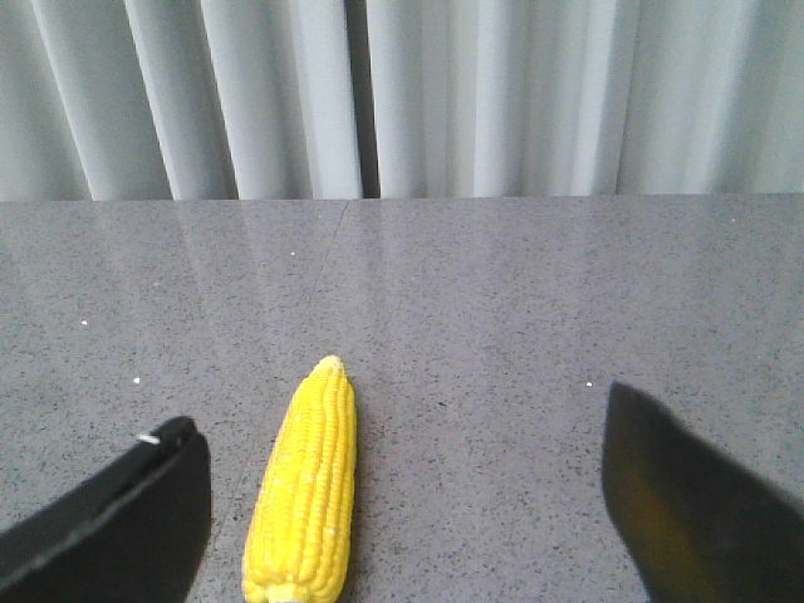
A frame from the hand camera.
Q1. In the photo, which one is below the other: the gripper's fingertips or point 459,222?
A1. The gripper's fingertips.

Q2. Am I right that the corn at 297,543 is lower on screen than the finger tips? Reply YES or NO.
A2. YES.

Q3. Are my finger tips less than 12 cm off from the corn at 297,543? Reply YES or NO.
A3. NO.

